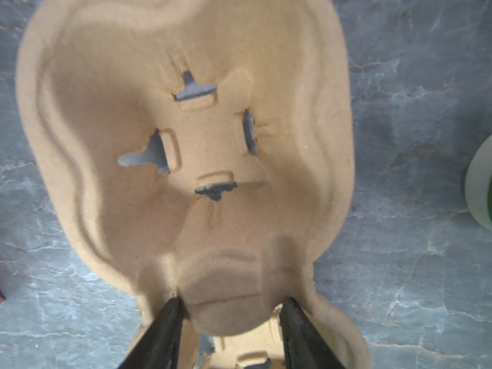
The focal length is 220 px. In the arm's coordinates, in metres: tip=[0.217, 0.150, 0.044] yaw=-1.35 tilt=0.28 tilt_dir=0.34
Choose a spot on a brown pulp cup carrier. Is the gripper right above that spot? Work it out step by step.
Brown pulp cup carrier: at (110, 62)
Where the gripper would land: (228, 310)
Offset right in the image ~ -0.044 m
Offset up in the image ~ 0.095 m
Image right, in the arm's axes = (cos(yaw), sin(yaw)) = (cos(-1.35), sin(-1.35)) = (0.219, -0.976)
Image up, in the arm's axes = (-sin(yaw), cos(yaw)) = (0.976, 0.219)
Move = offset right * image right + offset up * image up = -0.044 * (0.219, -0.976) + 0.095 * (0.976, 0.219) = (0.083, 0.064) m
Target = tip + move = (0.217, 0.150) + (0.083, 0.064) = (0.300, 0.214) m
Length of the move = sqrt(0.083**2 + 0.064**2) = 0.105 m
Lined up (within 0.02 m)? 0.105 >= 0.02, so no
